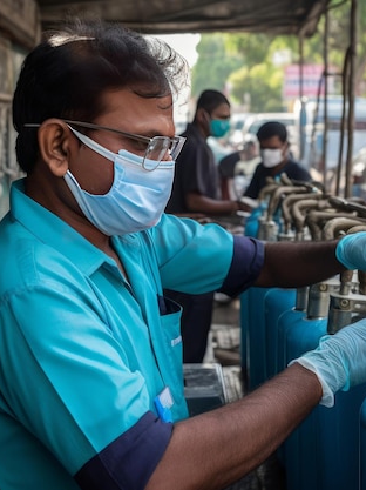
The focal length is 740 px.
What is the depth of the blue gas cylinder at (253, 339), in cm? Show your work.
Endpoints: (254, 287), (250, 390)
Physical span ≈ 35.5 cm
Apparent span = √((254 - 250)² + (390 - 287)²) = 103 px
Distance from the camera = focal length · physical span / apparent span = 740 · 35.5 / 103 = 255.0 cm
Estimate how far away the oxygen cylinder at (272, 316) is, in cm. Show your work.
Endpoints: (277, 288), (277, 373)
Physical span ≈ 23.8 cm
Apparent span = 373 - 288 = 85 px
Distance from the camera = focal length · physical span / apparent span = 740 · 23.8 / 85 = 207.2 cm
